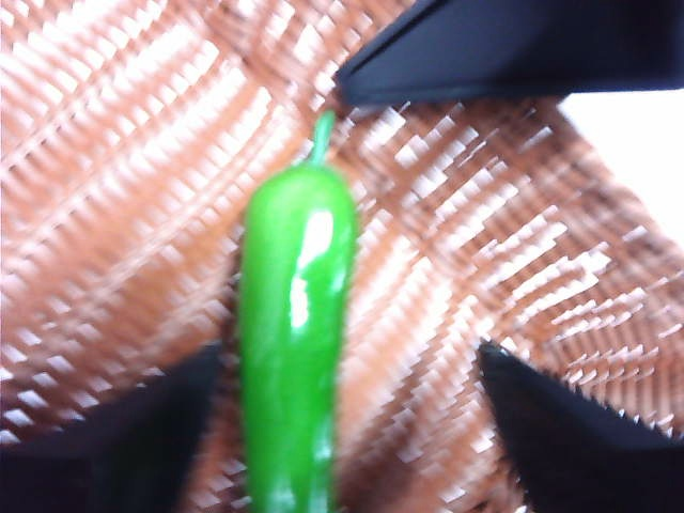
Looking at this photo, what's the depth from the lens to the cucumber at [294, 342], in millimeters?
121 mm
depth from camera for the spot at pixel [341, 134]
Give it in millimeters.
174 mm
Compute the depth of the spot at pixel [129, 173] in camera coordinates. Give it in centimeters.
15.3 cm
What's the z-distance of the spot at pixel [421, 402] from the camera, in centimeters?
17.3 cm
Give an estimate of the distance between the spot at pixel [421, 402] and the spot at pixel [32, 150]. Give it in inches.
5.8 in
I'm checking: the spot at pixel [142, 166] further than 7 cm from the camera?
Yes
